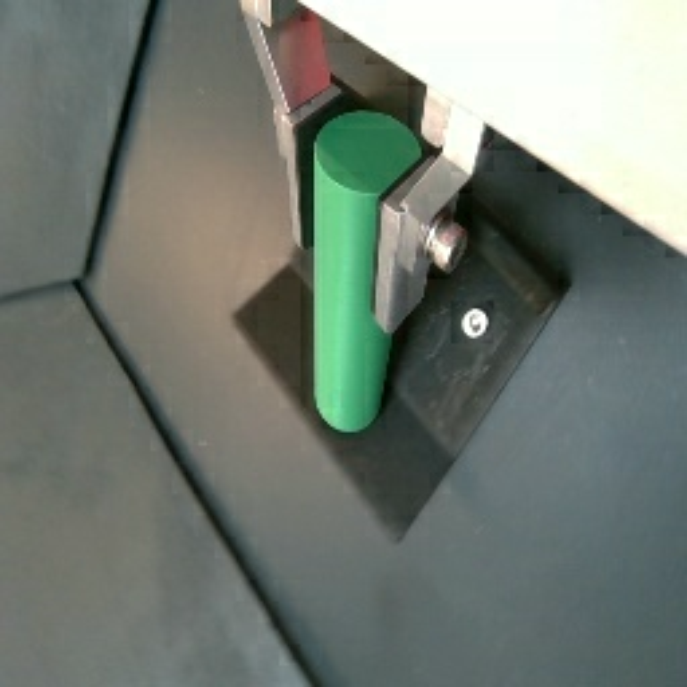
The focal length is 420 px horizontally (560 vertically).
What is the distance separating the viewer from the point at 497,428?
19.4cm

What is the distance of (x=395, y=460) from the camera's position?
0.197m

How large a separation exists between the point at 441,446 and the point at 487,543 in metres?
0.042

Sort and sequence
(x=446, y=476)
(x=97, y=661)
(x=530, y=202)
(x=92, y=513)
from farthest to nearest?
(x=92, y=513)
(x=97, y=661)
(x=446, y=476)
(x=530, y=202)

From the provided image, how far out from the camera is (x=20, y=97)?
293 millimetres

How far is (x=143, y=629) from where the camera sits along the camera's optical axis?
26.7 centimetres

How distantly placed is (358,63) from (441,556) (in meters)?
0.195

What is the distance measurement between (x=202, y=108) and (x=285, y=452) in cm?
17.5

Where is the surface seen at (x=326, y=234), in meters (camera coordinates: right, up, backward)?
(-0.003, 0.026, -0.135)

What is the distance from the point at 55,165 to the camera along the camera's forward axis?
31.3 centimetres

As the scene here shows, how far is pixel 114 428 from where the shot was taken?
1.032 feet

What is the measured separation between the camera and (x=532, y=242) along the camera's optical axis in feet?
0.588

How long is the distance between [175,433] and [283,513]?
0.104m

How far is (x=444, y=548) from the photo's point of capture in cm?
21.3

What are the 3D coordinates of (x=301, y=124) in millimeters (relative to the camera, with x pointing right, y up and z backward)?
(-11, 52, -133)

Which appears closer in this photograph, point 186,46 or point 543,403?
point 543,403

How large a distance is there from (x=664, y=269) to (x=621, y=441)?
0.053 m

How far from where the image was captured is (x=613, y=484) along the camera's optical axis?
0.563ft

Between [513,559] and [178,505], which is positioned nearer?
[513,559]

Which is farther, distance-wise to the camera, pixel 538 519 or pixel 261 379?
pixel 261 379

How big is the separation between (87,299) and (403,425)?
30.0 cm

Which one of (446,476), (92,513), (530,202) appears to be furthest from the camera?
(92,513)

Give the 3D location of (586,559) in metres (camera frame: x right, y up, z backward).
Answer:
(0.108, -0.070, -0.179)
